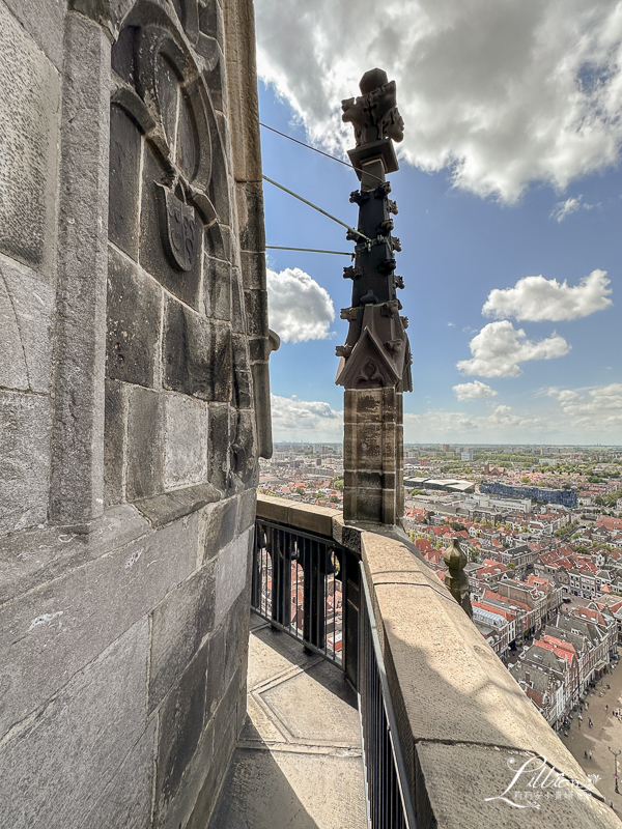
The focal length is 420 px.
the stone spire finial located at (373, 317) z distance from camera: 4.176 metres
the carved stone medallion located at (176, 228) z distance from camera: 1.660 metres
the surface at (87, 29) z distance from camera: 1.198 metres
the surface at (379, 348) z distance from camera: 4.011 metres
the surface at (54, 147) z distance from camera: 1.153 metres
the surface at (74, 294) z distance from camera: 1.174 metres
